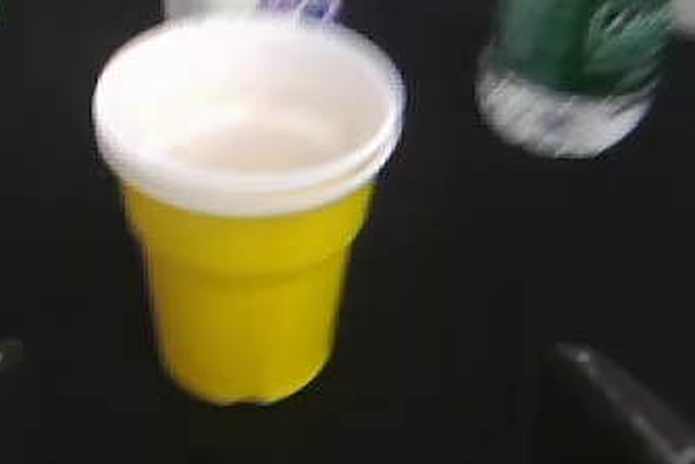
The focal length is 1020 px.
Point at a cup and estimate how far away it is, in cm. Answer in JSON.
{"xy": [248, 211], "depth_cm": 21.9}
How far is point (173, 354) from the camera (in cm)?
26.6
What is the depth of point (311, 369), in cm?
27.1
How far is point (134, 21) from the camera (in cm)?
42.7
